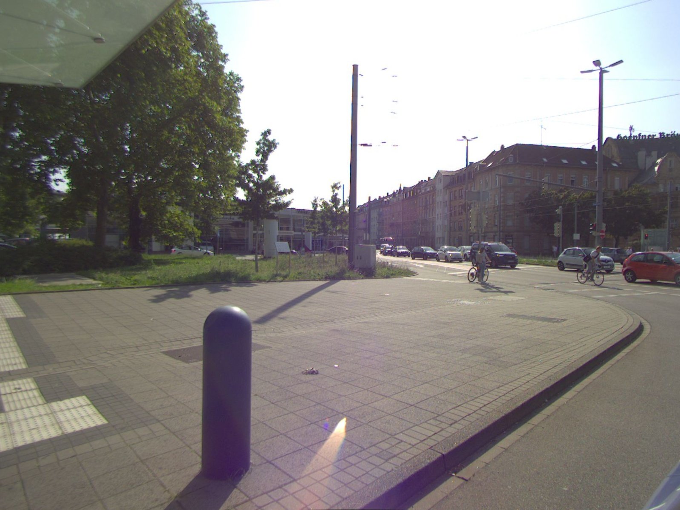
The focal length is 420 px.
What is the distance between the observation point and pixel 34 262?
1970cm

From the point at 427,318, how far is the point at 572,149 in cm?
8173

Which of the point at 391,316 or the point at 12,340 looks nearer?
the point at 12,340

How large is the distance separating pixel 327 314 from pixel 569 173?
77649mm

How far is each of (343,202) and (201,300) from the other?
19239 mm

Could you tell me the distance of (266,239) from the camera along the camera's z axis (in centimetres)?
4130

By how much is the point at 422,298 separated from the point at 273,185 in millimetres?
7867

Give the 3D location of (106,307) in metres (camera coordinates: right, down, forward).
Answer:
(-4.84, 1.06, 8.97)

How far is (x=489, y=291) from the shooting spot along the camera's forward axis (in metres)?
14.2

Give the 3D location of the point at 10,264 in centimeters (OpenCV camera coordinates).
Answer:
(-1416, 42, 1870)

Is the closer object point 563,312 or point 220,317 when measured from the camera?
point 220,317

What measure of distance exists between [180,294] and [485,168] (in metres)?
76.1

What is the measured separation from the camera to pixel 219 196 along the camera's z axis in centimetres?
3334

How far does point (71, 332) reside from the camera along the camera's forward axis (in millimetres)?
6806

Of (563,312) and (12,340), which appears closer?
(12,340)

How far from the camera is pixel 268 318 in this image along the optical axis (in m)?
8.51

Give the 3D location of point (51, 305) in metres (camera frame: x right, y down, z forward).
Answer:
(-5.95, 1.00, 8.95)

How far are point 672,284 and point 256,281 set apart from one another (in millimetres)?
17080

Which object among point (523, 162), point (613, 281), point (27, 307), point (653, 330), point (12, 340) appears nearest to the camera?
point (12, 340)

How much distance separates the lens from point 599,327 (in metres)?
7.40

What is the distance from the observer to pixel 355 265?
57.4 ft

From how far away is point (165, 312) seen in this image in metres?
8.74

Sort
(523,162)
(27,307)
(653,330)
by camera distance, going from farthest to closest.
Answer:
(523,162) > (27,307) > (653,330)
